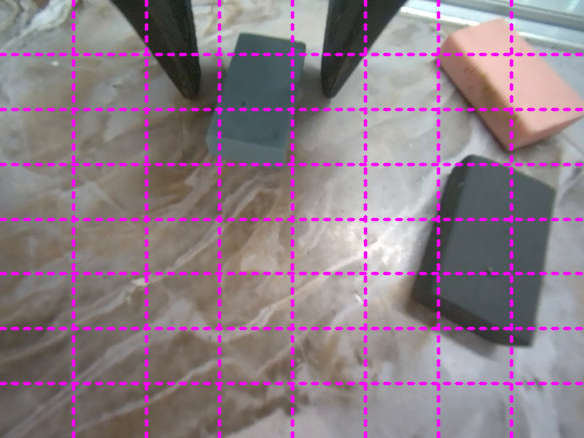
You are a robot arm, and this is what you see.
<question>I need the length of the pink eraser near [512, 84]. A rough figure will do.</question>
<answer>About 5 cm, I think.</answer>
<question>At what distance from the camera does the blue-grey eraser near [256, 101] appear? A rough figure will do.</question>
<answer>It's roughly 8 cm from the lens.</answer>
